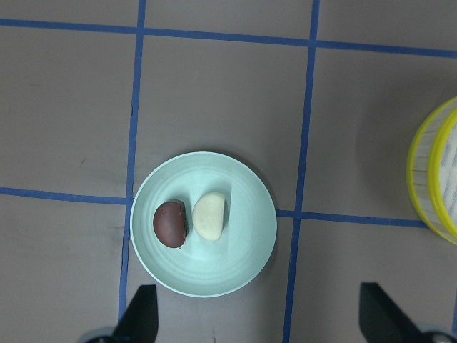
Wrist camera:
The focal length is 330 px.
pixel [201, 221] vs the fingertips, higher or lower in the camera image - Higher.
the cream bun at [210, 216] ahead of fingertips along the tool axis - 26.8 centimeters.
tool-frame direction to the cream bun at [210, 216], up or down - Down.
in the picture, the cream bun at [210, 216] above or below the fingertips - Above.
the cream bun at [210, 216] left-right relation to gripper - Left.
